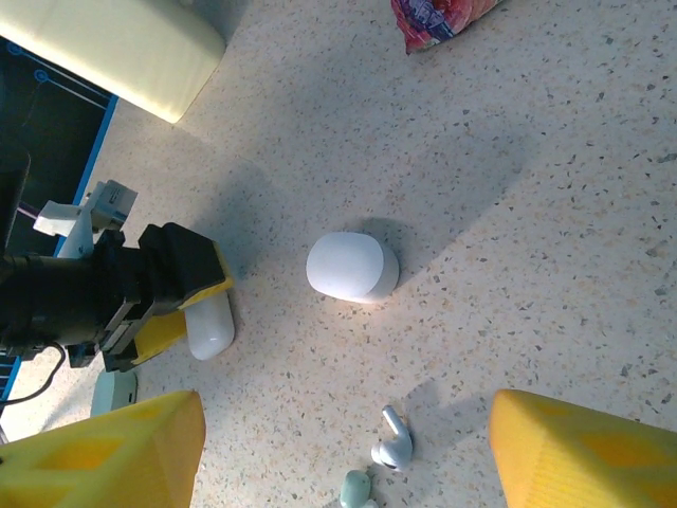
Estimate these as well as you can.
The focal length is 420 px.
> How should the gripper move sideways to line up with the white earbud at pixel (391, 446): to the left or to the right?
right
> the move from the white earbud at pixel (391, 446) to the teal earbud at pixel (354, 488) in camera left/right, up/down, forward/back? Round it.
2 cm left, 3 cm down, 1 cm forward
